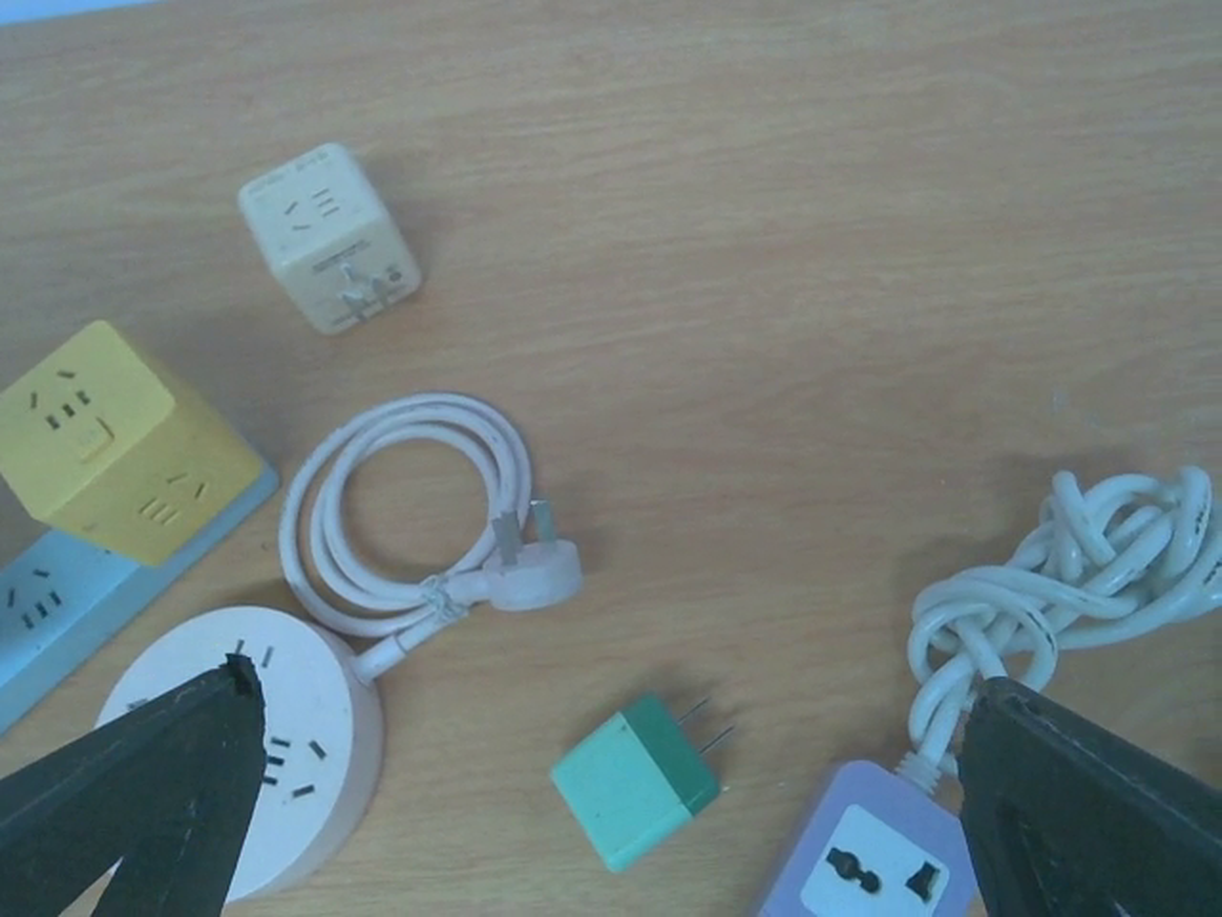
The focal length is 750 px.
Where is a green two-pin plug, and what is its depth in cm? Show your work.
Position in the image: (640, 780)
Endpoints: (608, 718), (685, 823)
Size in the image = sqrt((685 - 608)^2 + (823 - 718)^2) = 130 px
Physical size: about 4.1 cm
Distance from the camera = focal length * physical size / size in the image = 750 * 4.1 / 130 = 23.7 cm
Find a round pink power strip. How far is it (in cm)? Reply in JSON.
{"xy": [289, 755], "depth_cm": 25.8}
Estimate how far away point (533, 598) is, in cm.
27.0
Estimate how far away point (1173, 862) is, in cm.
6.0
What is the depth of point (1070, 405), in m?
0.309
